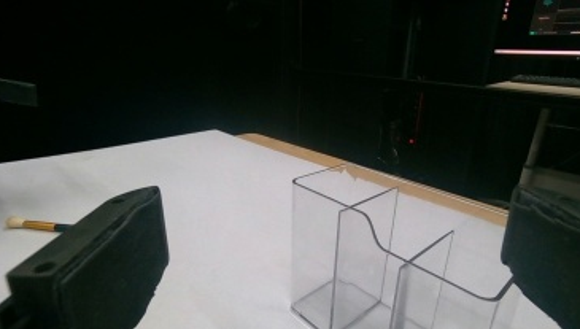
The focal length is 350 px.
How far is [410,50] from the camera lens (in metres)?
1.912

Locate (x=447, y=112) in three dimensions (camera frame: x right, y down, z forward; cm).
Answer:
(81.1, -27.0, 175.3)

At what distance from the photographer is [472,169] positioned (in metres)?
1.674

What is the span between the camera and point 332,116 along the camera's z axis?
1.700 metres

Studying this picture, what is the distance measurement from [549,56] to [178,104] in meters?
1.439

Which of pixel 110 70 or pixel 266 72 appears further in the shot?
pixel 266 72

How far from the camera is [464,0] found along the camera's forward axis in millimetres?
1573

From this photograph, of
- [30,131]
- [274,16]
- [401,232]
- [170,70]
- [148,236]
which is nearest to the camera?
[148,236]

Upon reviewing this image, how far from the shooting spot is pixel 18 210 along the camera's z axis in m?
0.383

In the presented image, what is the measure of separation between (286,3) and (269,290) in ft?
4.758

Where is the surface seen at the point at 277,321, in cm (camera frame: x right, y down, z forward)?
(-0.9, 11.0, 23.7)

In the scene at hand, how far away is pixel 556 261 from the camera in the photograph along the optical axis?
0.230 feet

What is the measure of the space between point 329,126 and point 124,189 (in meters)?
1.355

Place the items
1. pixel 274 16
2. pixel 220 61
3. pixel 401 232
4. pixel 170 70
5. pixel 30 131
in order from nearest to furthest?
pixel 401 232
pixel 30 131
pixel 170 70
pixel 220 61
pixel 274 16

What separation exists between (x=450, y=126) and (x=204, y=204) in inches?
64.04

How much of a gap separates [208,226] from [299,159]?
253 mm

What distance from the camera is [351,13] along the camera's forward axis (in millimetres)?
1588

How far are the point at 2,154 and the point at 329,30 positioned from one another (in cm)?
135.3

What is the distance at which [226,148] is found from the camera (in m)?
0.627

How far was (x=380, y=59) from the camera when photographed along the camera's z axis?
5.160 feet

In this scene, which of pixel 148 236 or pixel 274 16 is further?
pixel 274 16

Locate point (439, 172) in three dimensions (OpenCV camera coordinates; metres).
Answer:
(0.810, 0.043, 1.837)
